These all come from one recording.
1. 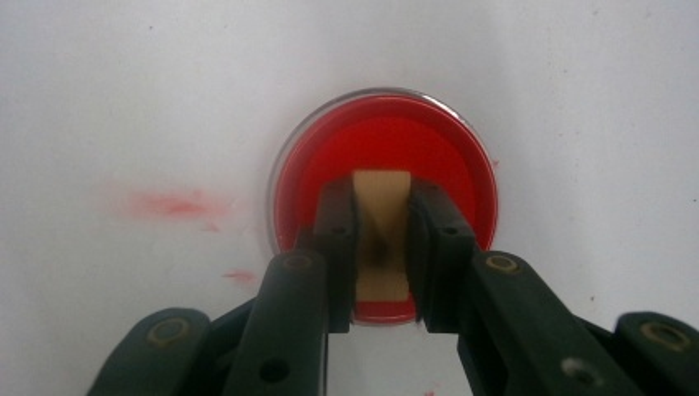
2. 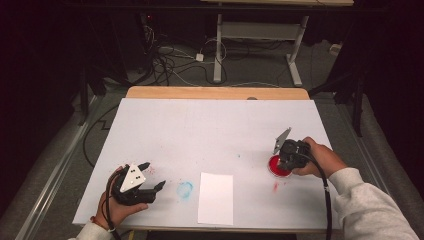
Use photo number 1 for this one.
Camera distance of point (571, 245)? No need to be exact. 6 in
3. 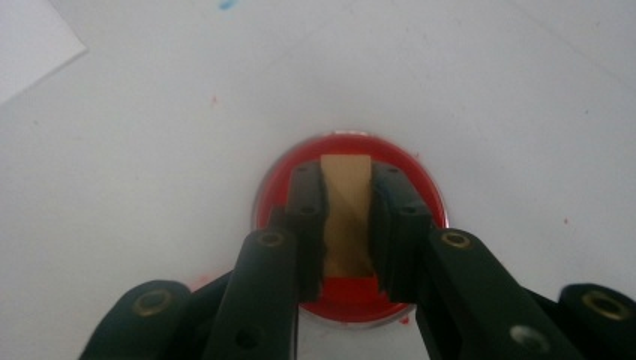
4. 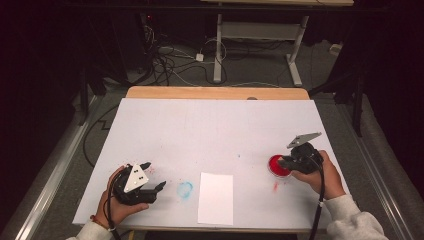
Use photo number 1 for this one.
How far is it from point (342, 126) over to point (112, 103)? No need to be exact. 3 in
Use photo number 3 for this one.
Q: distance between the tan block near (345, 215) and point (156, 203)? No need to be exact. 4 in
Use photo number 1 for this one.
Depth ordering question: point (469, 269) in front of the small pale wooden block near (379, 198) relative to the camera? yes
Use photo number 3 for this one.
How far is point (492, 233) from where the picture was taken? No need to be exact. 6 in
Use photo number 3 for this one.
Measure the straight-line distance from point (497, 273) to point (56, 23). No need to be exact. 9 in
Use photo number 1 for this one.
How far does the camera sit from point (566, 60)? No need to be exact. 5 in
